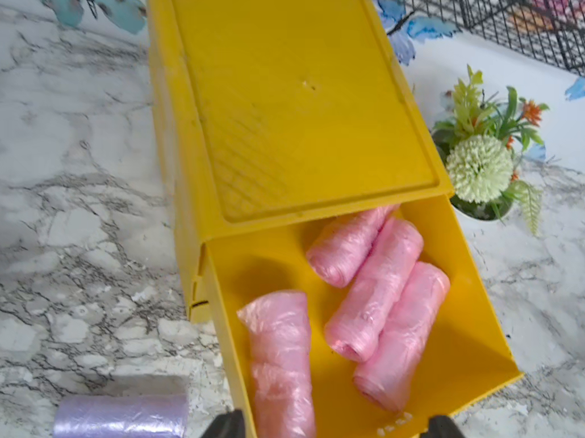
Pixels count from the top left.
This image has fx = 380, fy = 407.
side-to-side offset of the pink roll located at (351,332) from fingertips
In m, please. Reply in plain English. With respect to the gripper tips, the lateral displacement of the pink roll located at (351,332) is 0.015 meters to the right.
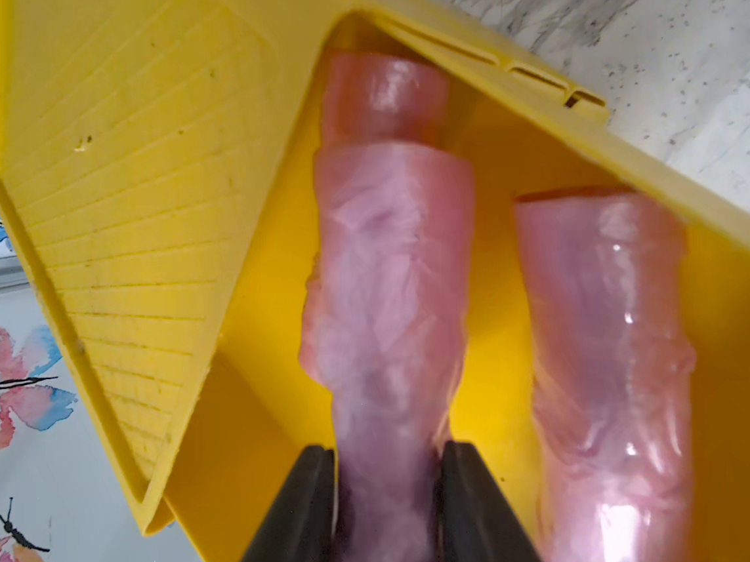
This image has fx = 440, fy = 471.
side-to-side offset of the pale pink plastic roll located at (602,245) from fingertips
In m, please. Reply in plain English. With respect to the gripper tips, the lateral displacement of the pale pink plastic roll located at (602,245) is 0.048 meters to the right.
